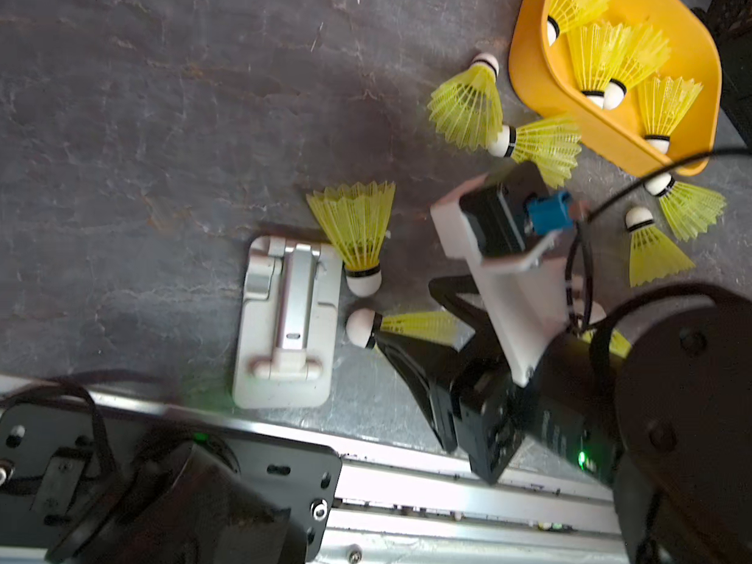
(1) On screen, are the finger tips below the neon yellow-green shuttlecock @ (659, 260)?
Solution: yes
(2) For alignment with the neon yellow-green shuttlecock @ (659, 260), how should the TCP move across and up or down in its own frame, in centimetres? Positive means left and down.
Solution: -24.9, 11.3
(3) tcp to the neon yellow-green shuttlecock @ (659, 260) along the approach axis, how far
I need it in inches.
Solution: 12.4
